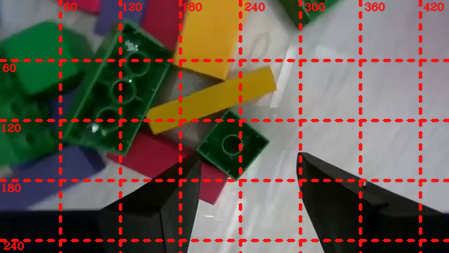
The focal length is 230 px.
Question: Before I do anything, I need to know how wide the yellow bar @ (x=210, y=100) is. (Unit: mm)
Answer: That'd be about 15 millimeters.

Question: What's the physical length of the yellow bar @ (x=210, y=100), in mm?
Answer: Estimated 76 millimeters.

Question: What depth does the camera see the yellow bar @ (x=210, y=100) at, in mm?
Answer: I'd say 130 millimeters.

